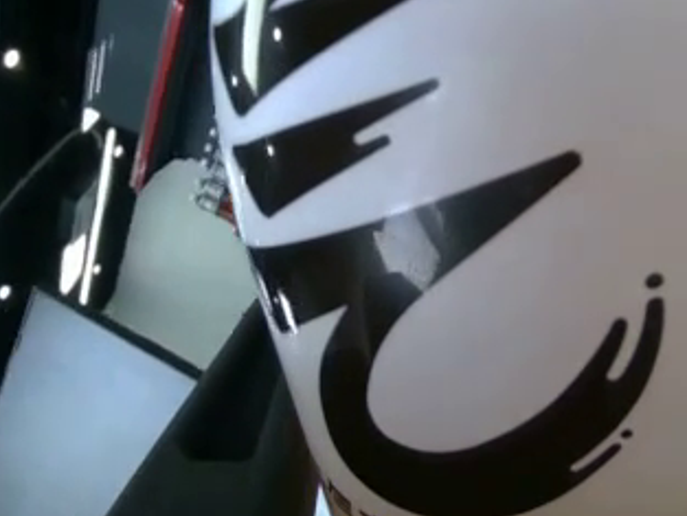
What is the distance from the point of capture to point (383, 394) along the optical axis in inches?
2.81

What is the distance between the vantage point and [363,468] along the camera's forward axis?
7.8 cm

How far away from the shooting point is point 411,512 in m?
0.08

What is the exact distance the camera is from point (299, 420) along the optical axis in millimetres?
89

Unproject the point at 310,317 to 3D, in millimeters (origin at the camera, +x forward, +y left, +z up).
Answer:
(73, 3, -6)

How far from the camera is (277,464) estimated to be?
0.08 meters

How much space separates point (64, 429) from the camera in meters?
0.69

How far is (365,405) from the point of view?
0.07 m

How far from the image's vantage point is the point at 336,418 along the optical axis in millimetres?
77

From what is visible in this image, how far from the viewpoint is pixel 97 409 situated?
0.67 metres
